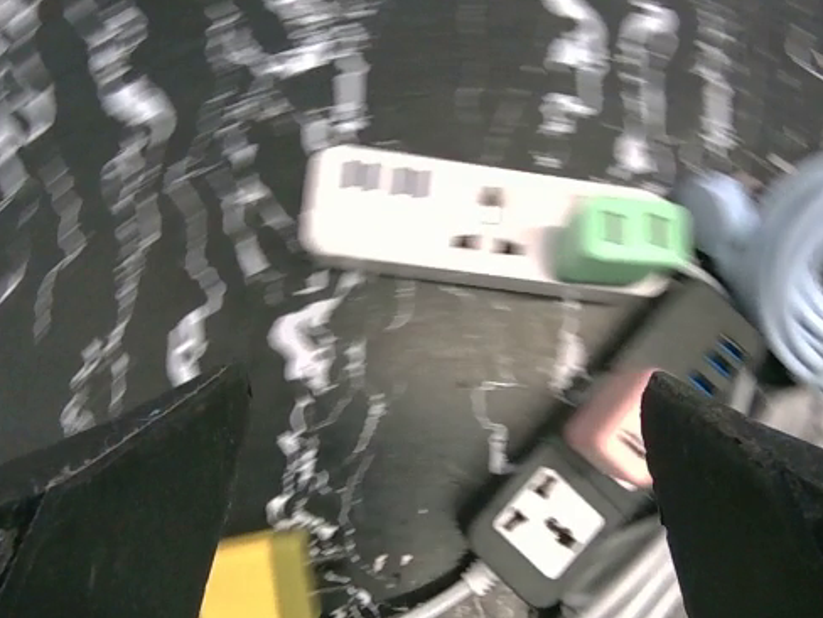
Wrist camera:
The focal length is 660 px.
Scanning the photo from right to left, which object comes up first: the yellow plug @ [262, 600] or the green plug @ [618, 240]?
the green plug

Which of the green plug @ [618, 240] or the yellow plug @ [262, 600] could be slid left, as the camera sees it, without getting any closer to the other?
the yellow plug

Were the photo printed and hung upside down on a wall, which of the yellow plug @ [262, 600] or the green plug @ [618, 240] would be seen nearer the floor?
the green plug

